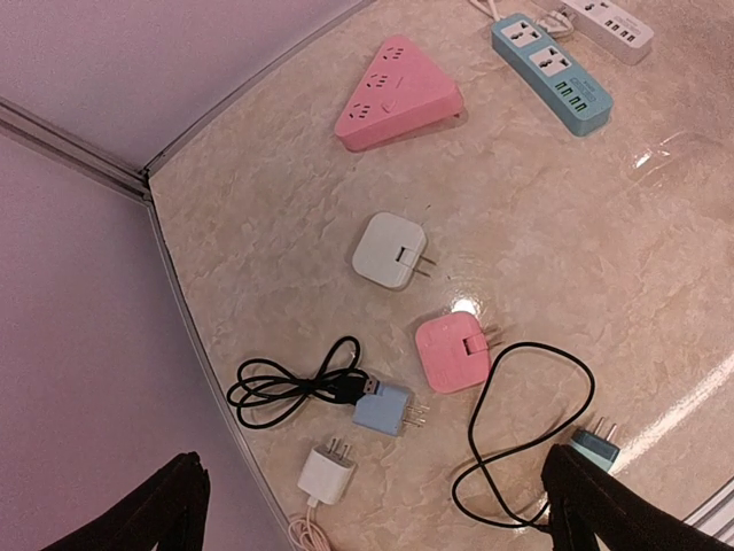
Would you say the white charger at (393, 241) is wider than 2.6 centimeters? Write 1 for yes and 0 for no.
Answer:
1
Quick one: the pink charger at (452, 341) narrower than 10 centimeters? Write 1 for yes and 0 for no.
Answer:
1
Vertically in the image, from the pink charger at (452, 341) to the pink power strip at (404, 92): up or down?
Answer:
up
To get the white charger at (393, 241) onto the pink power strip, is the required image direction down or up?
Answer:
up
